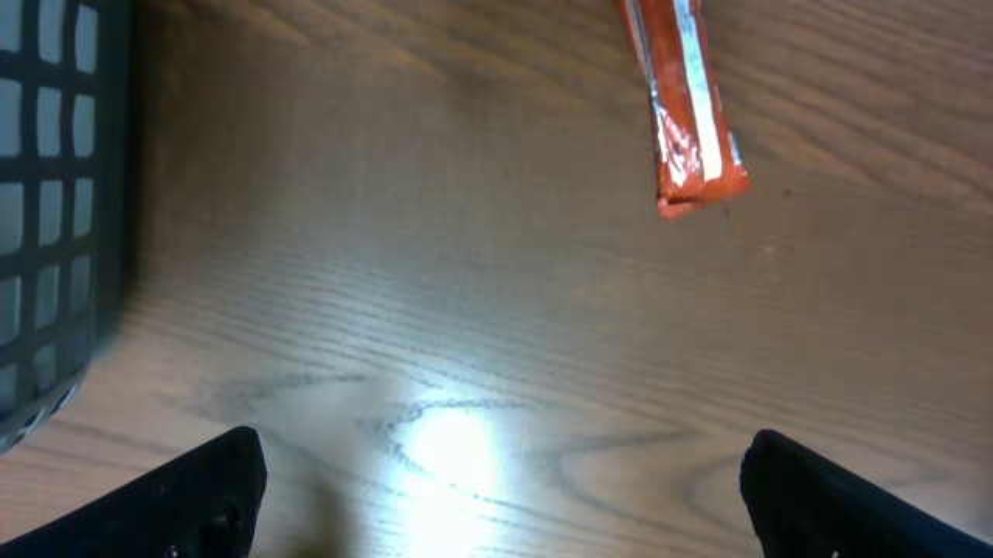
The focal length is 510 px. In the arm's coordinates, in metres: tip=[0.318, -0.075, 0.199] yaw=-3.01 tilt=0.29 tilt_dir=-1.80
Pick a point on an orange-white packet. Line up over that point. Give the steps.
Orange-white packet: pixel (702, 171)
Spot straight below the gripper: (460, 270)
Gap right in the image ≈ 0.132 m
Gap up in the image ≈ 0.060 m
Image right, in the arm's axes = (cos(yaw), sin(yaw)) = (cos(-3.01), sin(-3.01)) = (-0.991, -0.131)
Image up, in the arm's axes = (-sin(yaw), cos(yaw)) = (0.131, -0.991)
Move = gap right * image right + gap up * image up = 0.132 * (-0.991, -0.131) + 0.060 * (0.131, -0.991) = (-0.123, -0.077) m
Goal = tip + move = (0.318, -0.075) + (-0.123, -0.077) = (0.195, -0.152) m
Length of the move = sqrt((-0.123)^2 + (-0.077)^2) = 0.145 m
Already lined up (within 0.02 m)? 0.145 >= 0.02, so no
